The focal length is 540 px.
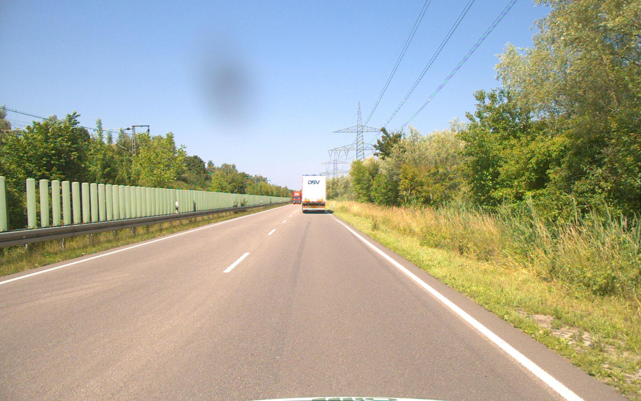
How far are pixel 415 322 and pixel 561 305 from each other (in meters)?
2.74

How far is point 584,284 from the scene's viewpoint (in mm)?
8831

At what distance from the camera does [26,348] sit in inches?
218

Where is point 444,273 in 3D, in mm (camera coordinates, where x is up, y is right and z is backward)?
(-1428, 2333, -10632)

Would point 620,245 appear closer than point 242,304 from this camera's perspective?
No

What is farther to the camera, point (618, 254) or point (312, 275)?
point (312, 275)

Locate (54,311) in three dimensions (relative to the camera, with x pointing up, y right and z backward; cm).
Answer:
(-148, -370, -736)

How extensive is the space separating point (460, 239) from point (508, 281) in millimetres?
5449

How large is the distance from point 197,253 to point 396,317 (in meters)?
9.36

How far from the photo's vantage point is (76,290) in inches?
358

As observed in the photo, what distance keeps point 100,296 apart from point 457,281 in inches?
238

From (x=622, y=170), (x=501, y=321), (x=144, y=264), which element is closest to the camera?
(x=501, y=321)

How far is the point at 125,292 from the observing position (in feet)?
28.9

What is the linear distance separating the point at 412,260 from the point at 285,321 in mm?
7087

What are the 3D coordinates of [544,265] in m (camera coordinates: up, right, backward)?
(-1.31, 4.42, -10.88)

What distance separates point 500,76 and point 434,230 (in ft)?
21.7

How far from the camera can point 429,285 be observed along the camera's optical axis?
31.3 ft

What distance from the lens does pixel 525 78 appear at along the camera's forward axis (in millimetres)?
17641

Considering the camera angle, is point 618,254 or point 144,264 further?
point 144,264

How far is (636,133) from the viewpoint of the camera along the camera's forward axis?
13382mm

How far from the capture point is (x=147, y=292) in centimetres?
879

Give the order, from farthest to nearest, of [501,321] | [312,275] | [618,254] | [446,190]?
[446,190] > [312,275] > [618,254] > [501,321]

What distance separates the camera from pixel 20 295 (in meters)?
8.58
